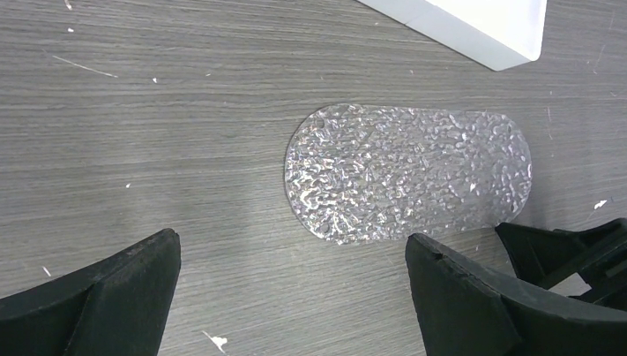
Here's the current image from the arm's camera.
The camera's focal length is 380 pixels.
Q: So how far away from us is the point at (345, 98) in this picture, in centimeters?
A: 32.5
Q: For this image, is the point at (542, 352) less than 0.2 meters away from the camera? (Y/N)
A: Y
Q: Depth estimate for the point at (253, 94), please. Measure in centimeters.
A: 28.7
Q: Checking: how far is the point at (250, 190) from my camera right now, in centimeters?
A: 28.4
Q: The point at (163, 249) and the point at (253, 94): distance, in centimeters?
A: 18.3
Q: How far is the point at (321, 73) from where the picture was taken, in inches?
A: 12.4
